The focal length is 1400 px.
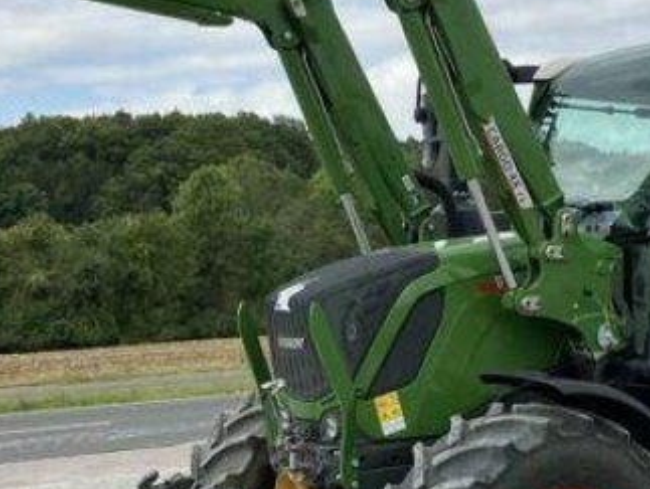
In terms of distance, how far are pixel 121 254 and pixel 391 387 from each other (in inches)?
1571

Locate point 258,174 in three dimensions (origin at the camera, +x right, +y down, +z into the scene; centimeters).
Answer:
(-243, -262, 5230)

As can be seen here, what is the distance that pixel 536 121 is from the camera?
6.53 meters

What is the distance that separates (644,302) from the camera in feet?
18.7

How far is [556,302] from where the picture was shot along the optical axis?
5.30 metres

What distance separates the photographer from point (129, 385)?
27260 mm

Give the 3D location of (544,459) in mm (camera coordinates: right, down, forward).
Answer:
(732, 719, 4648)

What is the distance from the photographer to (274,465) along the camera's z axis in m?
5.74

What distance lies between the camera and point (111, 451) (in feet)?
48.9

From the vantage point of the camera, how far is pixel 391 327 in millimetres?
5254

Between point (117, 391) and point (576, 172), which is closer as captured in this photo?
point (576, 172)

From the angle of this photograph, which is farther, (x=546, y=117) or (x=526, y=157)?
(x=546, y=117)

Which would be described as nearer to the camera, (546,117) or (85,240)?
(546,117)

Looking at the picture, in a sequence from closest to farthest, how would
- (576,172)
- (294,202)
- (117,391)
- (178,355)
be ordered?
(576,172) < (117,391) < (178,355) < (294,202)

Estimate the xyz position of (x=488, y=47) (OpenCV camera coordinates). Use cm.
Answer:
(63, -77, 538)

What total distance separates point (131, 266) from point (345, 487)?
131 feet

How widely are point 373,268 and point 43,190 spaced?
50463 millimetres

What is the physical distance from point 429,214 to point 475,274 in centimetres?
101

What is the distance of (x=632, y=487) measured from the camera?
484 centimetres

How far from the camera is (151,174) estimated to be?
57.0 m

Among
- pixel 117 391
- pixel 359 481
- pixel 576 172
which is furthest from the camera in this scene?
pixel 117 391

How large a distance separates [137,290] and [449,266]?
132 ft

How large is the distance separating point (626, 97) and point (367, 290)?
1657 mm
